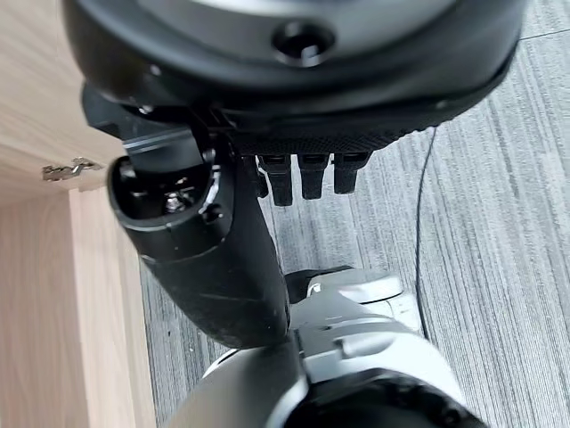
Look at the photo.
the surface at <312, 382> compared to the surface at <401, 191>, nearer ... The surface at <312, 382>
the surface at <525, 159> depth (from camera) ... 55.8cm
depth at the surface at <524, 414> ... 52.0cm
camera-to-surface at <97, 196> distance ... 59.7cm
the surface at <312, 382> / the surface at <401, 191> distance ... 56.5cm
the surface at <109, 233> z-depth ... 58.9cm
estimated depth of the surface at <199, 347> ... 61.8cm
